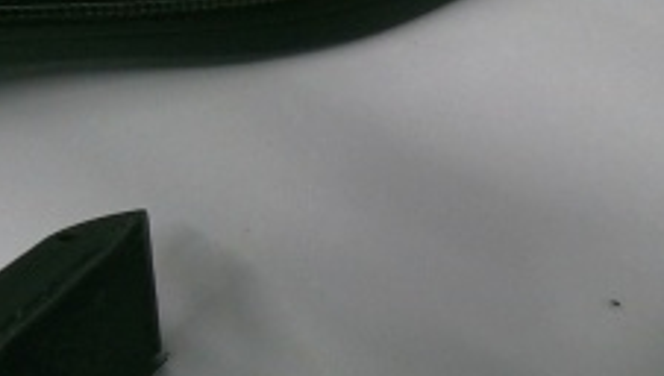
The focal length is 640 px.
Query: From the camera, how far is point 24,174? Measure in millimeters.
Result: ~157 millimeters.
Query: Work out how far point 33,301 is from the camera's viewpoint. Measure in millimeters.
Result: ~72 millimeters.
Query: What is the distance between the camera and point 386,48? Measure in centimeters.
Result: ~16.1 centimeters.
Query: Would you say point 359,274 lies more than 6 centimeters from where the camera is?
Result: Yes.
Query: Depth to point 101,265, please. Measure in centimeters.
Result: ~8.3 centimeters.
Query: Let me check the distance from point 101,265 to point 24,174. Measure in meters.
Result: ~0.087 meters.
